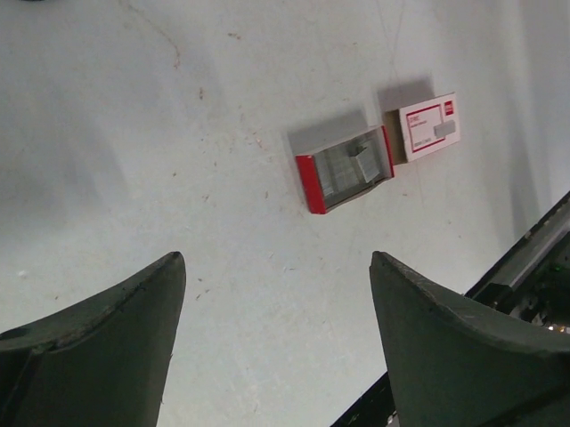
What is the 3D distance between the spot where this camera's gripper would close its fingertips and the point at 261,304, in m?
0.073

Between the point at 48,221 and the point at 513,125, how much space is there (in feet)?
1.335

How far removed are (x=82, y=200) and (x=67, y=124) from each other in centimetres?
3.2

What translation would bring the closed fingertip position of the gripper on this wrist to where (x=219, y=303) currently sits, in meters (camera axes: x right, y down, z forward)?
(-0.031, 0.029, 0.049)

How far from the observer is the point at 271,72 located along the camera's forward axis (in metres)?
0.212

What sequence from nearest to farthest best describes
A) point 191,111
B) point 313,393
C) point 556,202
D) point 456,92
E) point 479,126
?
1. point 191,111
2. point 313,393
3. point 456,92
4. point 479,126
5. point 556,202

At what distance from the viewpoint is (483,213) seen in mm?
355

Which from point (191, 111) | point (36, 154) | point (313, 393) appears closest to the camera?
point (36, 154)

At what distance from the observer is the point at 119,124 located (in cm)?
16.6

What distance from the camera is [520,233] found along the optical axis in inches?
15.87

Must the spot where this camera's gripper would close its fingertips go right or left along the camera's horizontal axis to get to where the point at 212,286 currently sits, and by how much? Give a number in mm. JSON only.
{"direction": "left", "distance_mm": 34}

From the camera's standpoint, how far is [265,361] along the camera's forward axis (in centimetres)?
21.7

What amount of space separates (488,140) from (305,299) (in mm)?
246

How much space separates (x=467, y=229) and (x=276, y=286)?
0.207m

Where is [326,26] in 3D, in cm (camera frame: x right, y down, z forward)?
(2.5, -11.4, 23.3)

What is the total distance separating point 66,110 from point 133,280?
0.285 feet

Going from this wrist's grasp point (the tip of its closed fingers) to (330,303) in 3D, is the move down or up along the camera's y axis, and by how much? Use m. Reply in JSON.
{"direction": "down", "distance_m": 0.040}

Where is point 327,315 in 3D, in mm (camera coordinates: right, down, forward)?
(27, 65, 244)

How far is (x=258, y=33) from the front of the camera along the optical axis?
0.205 meters

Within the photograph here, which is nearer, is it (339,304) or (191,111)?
(191,111)

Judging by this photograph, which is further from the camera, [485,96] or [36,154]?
[485,96]

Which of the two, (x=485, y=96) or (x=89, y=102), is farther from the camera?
(x=485, y=96)

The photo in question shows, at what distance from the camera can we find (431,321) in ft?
0.292

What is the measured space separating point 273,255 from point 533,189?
34.6 centimetres

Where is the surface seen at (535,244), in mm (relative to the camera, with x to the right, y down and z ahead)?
(281, 35, 429)

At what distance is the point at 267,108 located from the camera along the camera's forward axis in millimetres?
211

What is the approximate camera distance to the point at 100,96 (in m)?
0.161
